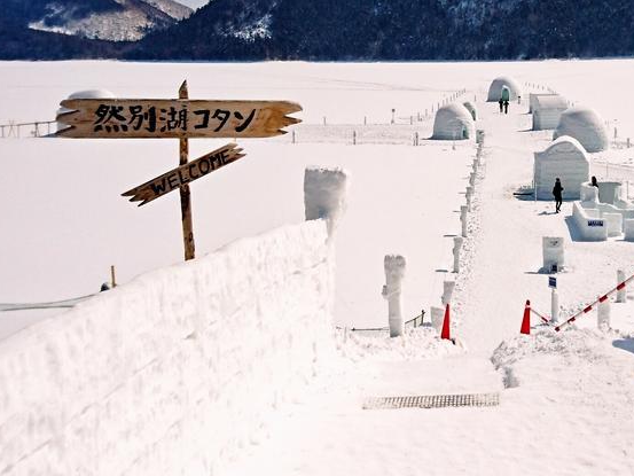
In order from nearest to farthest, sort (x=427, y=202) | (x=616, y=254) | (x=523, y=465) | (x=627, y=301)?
(x=523, y=465)
(x=627, y=301)
(x=616, y=254)
(x=427, y=202)

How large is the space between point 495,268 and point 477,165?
16.5m

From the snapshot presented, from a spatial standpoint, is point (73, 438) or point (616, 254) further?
point (616, 254)

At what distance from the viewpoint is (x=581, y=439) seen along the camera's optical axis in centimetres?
735

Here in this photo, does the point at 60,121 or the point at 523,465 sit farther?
the point at 60,121

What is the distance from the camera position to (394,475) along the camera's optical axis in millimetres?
6905

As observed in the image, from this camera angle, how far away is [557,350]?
10.0m

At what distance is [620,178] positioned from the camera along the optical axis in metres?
31.7

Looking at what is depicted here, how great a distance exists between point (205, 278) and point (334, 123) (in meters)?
48.9

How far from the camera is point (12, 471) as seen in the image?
163 inches

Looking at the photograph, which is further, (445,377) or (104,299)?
(445,377)

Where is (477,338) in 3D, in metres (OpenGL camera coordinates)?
(2.88, -1.81, -14.90)

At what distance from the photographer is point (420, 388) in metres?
9.90

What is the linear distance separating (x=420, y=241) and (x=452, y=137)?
944 inches

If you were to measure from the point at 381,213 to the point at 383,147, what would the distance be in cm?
1626

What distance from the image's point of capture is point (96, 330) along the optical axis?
499 cm

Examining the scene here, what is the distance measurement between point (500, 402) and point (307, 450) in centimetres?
223

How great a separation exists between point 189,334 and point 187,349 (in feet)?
0.36

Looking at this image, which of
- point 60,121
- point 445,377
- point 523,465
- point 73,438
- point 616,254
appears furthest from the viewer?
point 616,254

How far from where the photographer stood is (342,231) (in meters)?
25.0

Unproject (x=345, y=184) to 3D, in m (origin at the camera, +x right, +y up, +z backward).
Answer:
(0.37, 0.67, -10.49)

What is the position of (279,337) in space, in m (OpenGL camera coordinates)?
(-0.34, -0.96, -8.42)

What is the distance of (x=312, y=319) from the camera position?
31.4ft
